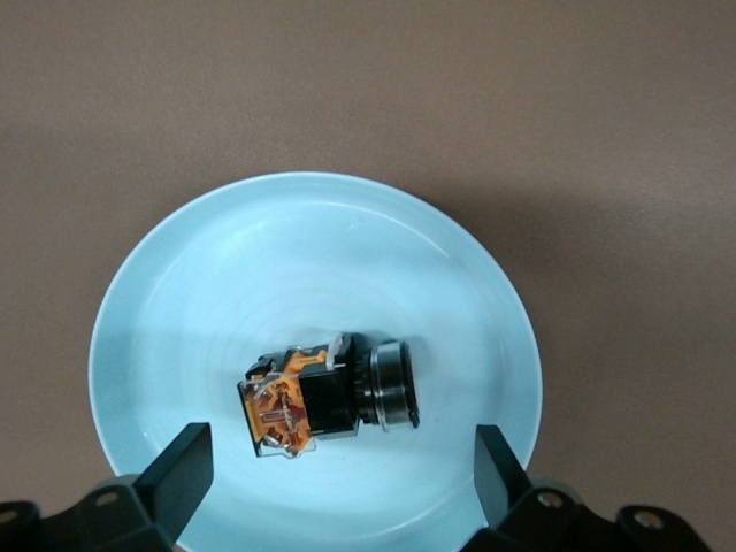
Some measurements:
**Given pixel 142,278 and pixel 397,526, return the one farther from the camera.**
Pixel 397,526

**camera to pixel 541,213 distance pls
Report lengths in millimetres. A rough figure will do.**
~183 mm

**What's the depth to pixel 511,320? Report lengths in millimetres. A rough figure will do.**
~176 mm

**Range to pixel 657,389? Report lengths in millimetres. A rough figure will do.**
~196 mm

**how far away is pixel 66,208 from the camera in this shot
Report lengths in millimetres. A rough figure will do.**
~188 mm

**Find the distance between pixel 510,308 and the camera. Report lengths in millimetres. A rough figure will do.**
~174 mm

